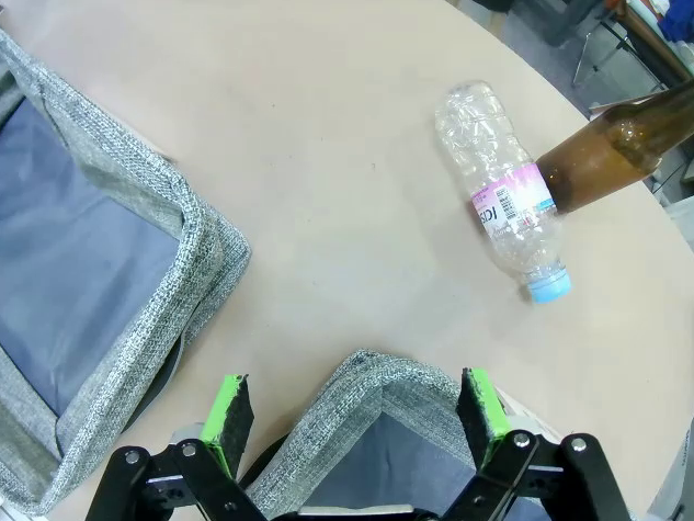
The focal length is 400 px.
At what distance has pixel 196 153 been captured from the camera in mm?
271

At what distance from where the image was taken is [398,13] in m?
0.321

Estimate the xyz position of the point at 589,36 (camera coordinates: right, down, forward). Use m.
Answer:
(1.250, -1.164, 1.533)

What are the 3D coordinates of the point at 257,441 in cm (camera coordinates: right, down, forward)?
(-6.2, 12.4, 24.6)

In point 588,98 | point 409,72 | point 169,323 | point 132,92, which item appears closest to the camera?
point 169,323

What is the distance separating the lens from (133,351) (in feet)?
0.490

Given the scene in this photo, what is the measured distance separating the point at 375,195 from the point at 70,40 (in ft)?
1.081

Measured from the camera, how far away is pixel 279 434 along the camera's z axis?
24.9 cm

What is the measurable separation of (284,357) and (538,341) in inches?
7.87

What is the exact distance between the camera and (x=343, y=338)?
267mm

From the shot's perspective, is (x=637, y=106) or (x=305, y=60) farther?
(x=305, y=60)

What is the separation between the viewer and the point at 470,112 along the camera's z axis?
0.298m

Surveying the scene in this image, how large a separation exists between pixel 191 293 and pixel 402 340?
0.154 metres

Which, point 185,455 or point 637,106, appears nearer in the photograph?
point 185,455

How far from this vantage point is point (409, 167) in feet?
0.967

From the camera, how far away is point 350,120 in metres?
0.293

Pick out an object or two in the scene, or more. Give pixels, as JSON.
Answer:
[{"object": "clear plastic bottle", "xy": [501, 205]}]

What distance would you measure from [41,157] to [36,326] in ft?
0.442
